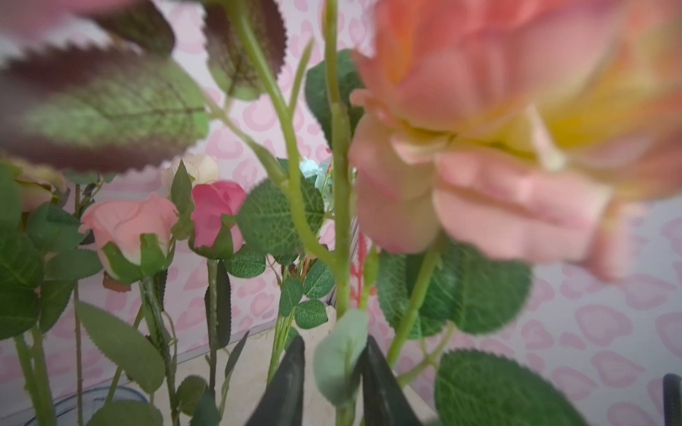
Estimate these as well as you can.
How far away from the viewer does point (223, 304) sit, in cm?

19.3 cm

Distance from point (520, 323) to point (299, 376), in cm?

66.5 cm

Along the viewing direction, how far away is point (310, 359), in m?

0.399 m

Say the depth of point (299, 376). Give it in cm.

7.5 cm

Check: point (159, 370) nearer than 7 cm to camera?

No

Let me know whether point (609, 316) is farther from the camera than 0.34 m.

Yes

